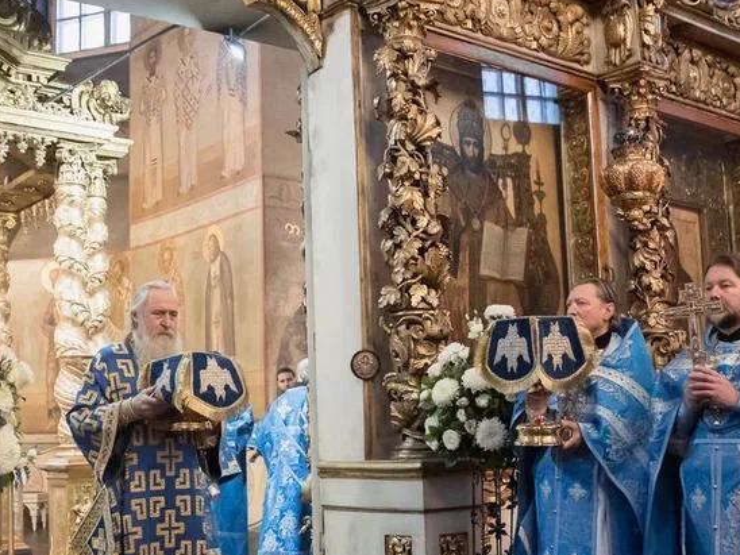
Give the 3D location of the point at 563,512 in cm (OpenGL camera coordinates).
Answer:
(95, -117, -483)

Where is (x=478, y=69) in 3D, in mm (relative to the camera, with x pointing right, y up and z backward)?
(740, 1429, -6943)

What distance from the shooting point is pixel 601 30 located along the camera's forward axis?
7.80 meters

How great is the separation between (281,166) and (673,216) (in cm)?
763

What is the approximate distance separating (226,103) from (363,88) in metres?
9.86

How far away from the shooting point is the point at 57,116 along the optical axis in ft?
34.4

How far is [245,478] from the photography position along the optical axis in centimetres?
1021

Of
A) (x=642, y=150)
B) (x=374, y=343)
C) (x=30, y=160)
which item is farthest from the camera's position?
(x=30, y=160)

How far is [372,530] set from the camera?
5800 mm

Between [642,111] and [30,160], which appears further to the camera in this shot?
[30,160]

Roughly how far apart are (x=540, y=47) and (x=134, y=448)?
4366 millimetres

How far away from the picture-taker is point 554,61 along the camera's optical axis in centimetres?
740

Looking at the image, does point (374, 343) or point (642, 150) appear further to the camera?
point (642, 150)

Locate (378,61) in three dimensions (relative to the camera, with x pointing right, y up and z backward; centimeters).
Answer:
(4, 133, -618)

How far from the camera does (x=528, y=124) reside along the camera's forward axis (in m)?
7.29

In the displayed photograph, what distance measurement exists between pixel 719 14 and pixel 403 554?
614 centimetres

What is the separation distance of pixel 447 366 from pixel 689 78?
4588mm

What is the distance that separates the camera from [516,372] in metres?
4.74

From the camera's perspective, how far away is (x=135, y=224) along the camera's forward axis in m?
17.2

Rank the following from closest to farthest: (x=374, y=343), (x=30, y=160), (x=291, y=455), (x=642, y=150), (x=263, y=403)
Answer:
(x=374, y=343), (x=642, y=150), (x=291, y=455), (x=30, y=160), (x=263, y=403)

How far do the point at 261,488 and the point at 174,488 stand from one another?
894 cm

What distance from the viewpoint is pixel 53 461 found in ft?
28.2

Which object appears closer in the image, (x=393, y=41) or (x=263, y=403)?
(x=393, y=41)
